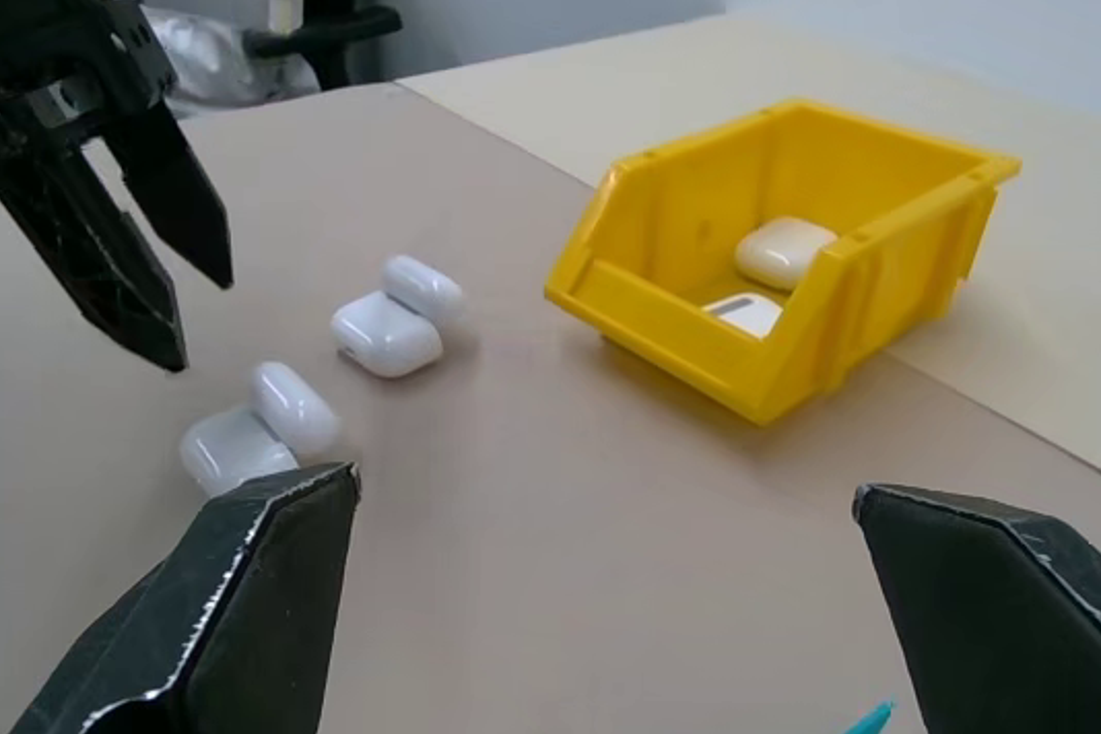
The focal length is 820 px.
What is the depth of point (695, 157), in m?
0.362
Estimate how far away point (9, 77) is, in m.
0.216
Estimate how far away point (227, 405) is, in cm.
33.1
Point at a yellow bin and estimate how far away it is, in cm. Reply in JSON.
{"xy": [871, 281], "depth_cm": 29.5}
